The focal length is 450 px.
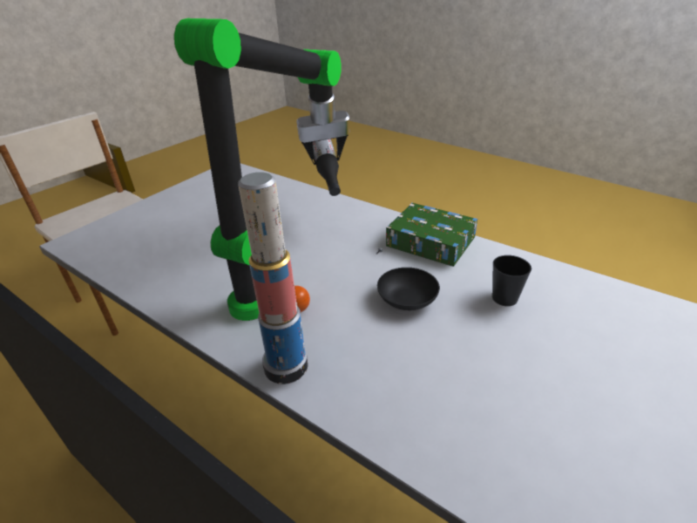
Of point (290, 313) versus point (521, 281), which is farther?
point (521, 281)

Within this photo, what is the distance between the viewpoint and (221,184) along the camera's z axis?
82.8 cm

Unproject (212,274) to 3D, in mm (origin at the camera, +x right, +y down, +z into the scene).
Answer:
(-345, 32, 1134)

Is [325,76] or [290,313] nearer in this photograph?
[290,313]

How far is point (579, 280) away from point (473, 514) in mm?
646

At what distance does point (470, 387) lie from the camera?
82.2 centimetres

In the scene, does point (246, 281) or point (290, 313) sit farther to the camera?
point (246, 281)

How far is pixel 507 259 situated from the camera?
1002 millimetres

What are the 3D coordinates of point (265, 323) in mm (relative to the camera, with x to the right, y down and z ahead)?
(-142, 107, 768)

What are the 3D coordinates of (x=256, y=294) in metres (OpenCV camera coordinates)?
(-0.151, 0.054, 0.739)

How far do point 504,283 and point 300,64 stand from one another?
0.621 m

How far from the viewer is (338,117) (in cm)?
110.8

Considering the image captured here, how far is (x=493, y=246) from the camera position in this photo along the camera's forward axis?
46.99 inches

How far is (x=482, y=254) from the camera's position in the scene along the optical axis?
3.815ft

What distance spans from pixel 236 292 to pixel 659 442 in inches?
32.00

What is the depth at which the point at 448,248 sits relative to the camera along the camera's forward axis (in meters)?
1.104

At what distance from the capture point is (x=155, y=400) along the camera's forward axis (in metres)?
1.761

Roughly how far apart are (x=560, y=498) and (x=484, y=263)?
0.586m

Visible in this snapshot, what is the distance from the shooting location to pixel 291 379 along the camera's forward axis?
2.737ft

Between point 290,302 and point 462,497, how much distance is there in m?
0.395

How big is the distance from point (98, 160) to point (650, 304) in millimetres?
2232
